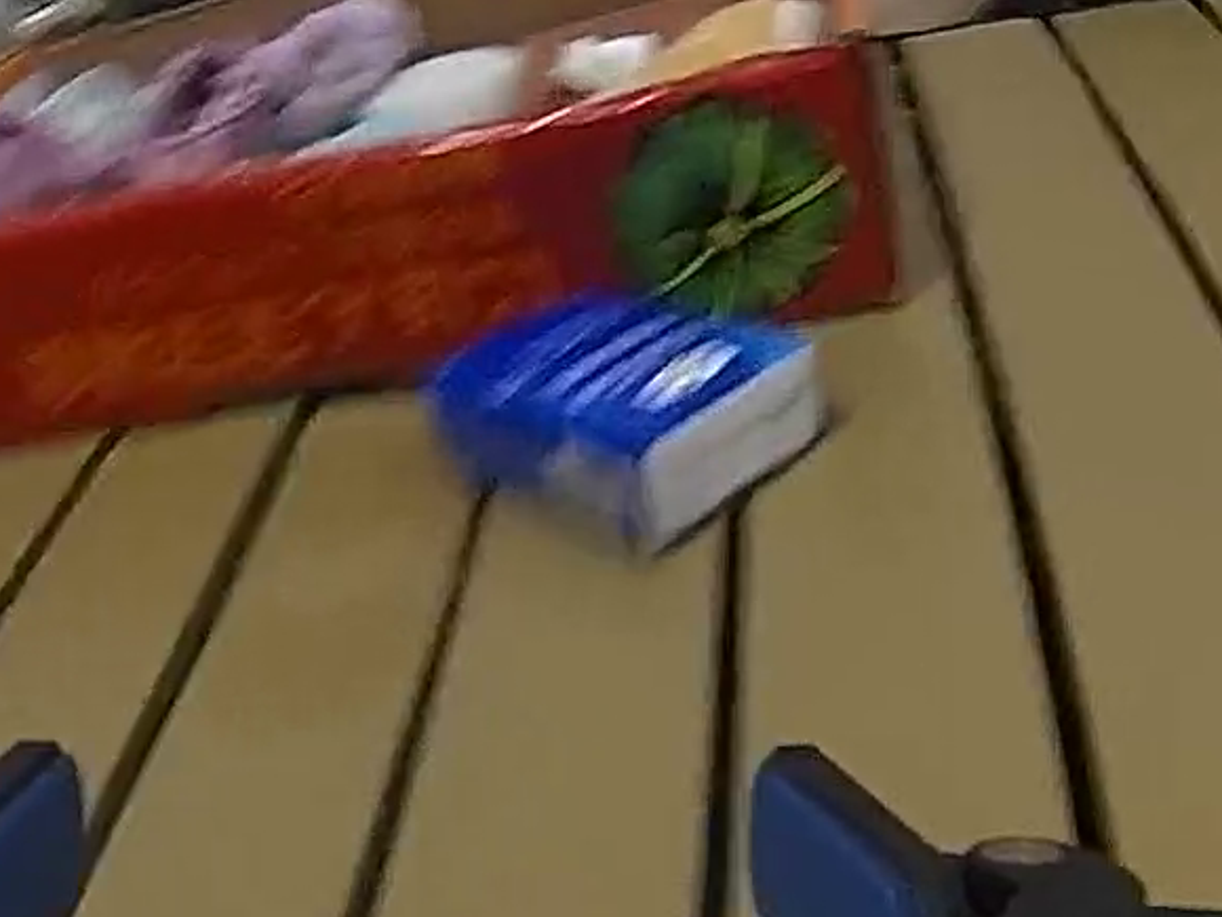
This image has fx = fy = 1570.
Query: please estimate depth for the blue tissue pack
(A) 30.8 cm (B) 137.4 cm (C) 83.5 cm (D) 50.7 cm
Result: A
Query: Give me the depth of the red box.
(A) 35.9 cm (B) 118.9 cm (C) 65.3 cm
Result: A
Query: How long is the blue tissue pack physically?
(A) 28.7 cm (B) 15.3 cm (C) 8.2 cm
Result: C
